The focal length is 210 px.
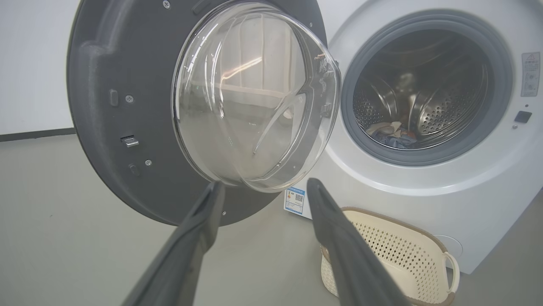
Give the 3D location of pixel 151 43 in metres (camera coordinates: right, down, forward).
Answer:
(-0.116, -0.102, 0.200)

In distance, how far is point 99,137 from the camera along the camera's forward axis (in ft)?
0.635

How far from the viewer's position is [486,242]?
0.473 meters

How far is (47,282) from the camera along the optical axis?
0.506 metres

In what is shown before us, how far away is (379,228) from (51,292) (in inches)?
34.44

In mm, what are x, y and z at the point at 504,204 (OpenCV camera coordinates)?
(507, 121, 425)

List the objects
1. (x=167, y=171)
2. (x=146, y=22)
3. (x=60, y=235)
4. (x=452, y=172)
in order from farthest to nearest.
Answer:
(x=60, y=235) > (x=452, y=172) > (x=167, y=171) > (x=146, y=22)

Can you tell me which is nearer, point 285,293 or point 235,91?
point 235,91

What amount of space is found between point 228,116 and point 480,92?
49.2 cm

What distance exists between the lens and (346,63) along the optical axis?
1.518ft

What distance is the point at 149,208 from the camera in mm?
245

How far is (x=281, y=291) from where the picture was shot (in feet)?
1.730

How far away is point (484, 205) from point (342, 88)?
41.1 centimetres

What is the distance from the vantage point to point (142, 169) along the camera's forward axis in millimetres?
226

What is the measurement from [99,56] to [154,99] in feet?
0.188

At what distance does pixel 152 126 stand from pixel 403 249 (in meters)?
0.666

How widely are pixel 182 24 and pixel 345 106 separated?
40.0 centimetres

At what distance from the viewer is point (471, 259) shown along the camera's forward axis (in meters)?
0.507

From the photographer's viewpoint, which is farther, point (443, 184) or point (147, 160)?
point (443, 184)

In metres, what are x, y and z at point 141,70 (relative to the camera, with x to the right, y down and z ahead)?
(-0.126, -0.075, 0.200)

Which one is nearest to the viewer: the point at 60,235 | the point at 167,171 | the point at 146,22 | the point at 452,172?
the point at 146,22

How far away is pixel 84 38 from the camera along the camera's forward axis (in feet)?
0.557
